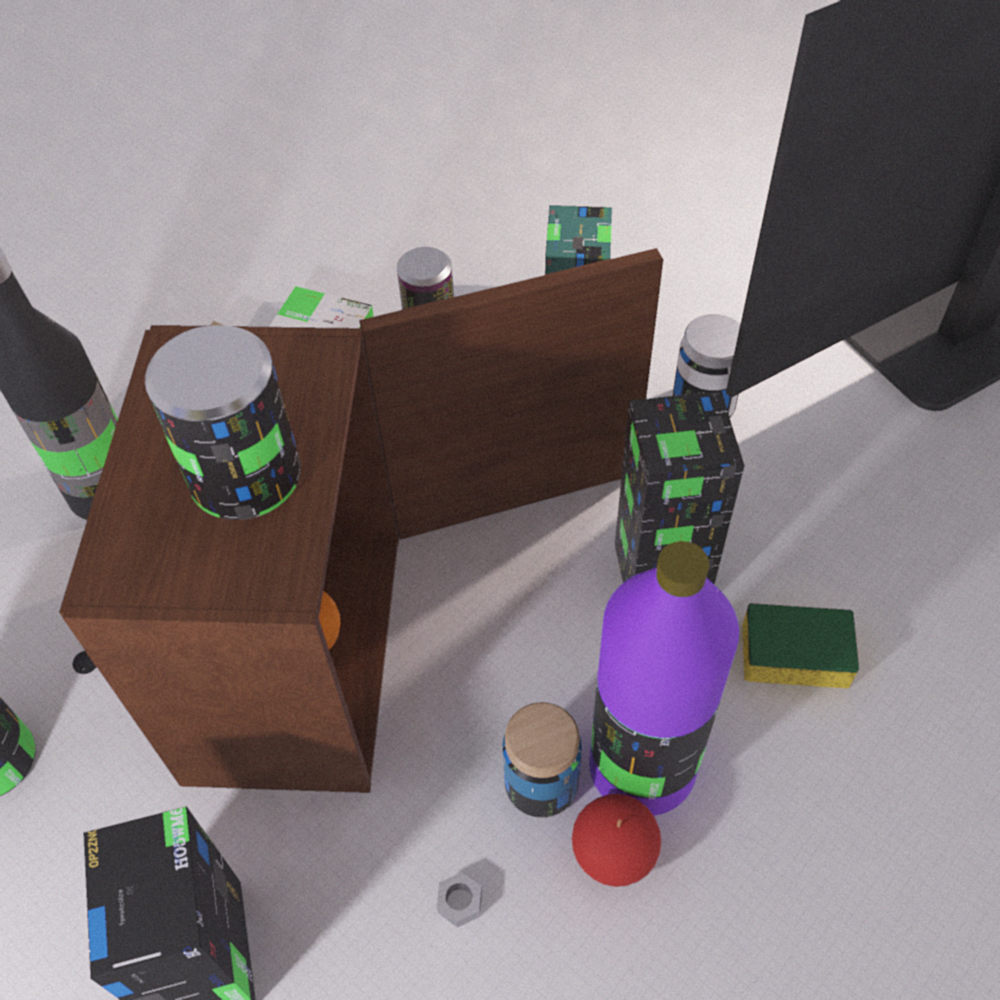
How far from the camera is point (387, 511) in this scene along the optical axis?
1008mm

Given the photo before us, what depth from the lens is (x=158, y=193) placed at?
1.350 meters

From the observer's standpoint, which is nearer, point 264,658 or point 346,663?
point 264,658

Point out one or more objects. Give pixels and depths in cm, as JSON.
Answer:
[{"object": "box", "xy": [676, 479], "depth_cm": 84.6}, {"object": "can", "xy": [225, 420], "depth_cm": 65.0}]

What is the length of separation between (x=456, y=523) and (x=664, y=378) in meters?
0.276

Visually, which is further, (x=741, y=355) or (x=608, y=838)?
(x=741, y=355)

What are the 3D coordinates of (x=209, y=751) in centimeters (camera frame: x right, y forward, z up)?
(-22.1, 86.0, -19.1)

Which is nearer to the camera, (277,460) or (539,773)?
(277,460)

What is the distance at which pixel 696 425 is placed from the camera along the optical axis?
34.00 inches

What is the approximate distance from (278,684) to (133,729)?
0.863 ft

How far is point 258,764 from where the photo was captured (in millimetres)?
878

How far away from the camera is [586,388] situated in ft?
3.151

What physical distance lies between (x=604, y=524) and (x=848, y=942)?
41.0 cm

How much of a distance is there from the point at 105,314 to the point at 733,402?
0.680 m

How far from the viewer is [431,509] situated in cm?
103.1

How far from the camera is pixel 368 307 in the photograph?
1.198m

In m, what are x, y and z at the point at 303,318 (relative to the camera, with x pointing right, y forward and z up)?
(-0.207, 1.191, 0.191)

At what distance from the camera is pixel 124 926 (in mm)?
699
